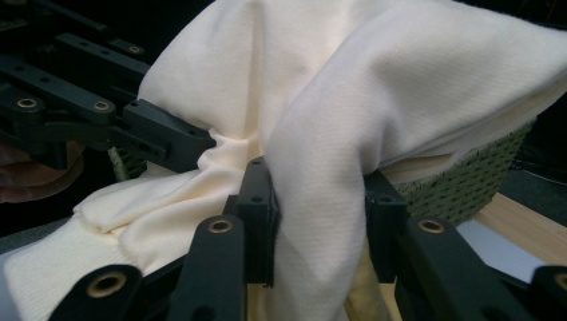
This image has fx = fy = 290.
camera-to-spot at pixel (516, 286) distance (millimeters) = 60
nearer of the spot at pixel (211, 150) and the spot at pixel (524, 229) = spot at pixel (211, 150)
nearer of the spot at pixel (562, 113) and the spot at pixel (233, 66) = spot at pixel (233, 66)
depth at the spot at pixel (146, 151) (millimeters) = 110
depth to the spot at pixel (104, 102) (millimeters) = 116
